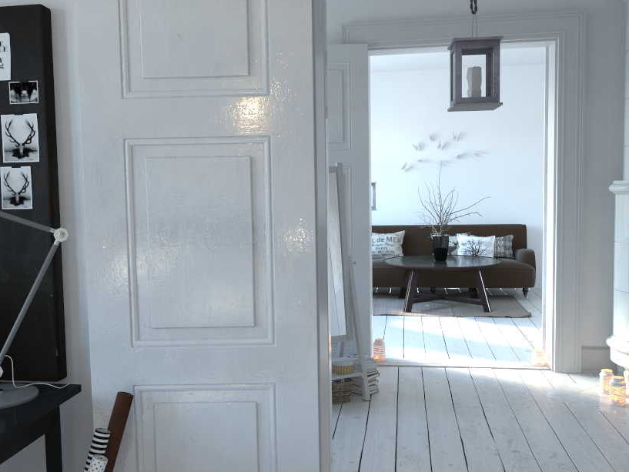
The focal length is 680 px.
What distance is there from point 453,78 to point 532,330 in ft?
11.8

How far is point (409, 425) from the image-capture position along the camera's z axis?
3.84 metres

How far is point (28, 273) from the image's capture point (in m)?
2.11

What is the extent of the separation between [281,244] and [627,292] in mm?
3264

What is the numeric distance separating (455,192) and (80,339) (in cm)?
721

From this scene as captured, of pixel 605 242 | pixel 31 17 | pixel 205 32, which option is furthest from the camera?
pixel 605 242

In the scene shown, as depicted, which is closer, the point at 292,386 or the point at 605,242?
the point at 292,386

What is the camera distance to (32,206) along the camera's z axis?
209cm

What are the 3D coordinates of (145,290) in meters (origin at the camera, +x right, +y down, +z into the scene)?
(-0.49, 0.16, 1.97)

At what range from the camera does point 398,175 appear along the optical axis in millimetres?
8930

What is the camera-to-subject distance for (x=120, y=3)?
1.91m

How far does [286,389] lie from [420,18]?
3.62 meters

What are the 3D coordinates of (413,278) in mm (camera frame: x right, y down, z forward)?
(1054, 451, 7309)

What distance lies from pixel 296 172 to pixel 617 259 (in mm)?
3322

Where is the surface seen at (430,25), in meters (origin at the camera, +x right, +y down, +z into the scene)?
(0.81, -1.47, 4.83)

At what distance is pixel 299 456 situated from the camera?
6.59 ft

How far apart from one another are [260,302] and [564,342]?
11.5ft

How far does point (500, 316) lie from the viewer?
6.97 metres

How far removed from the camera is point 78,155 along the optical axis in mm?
2117

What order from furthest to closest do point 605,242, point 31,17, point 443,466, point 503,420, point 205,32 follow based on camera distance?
point 605,242 > point 503,420 > point 443,466 > point 31,17 > point 205,32

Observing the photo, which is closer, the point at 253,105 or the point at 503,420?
the point at 253,105

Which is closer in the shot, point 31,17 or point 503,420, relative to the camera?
point 31,17

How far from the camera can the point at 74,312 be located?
7.08 ft
